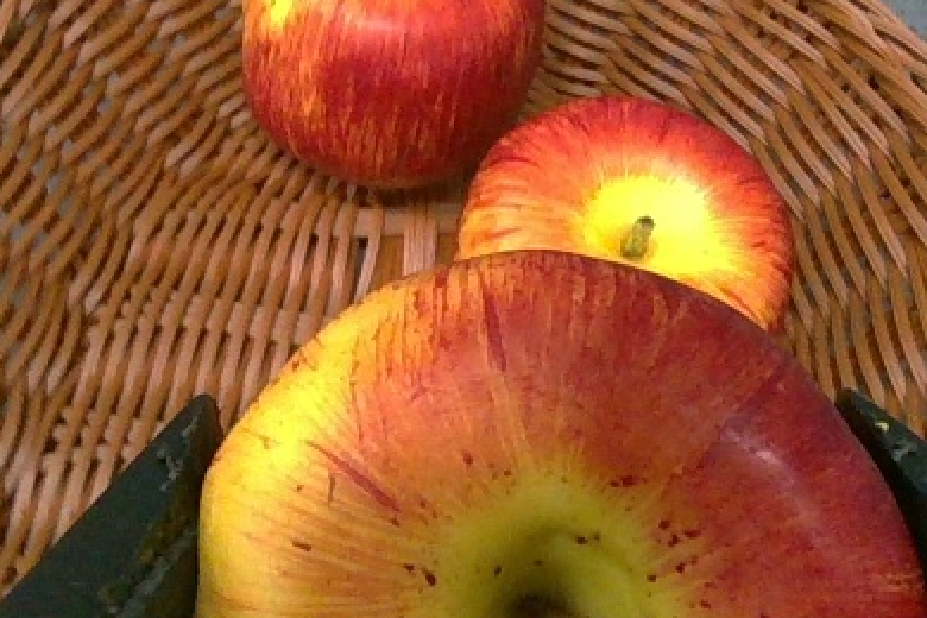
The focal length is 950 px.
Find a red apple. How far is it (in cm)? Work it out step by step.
Pixel: (543, 410)
Endpoints: (203, 508), (897, 508)
Apparent size = 897 − 203 = 694 px
Physical size ≈ 5.8 cm
Depth = focal length × physical size ÷ apparent size = 950 × 5.8 ÷ 694 = 7.9 cm
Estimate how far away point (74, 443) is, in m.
0.21
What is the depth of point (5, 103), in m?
0.21
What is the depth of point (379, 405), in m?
0.08
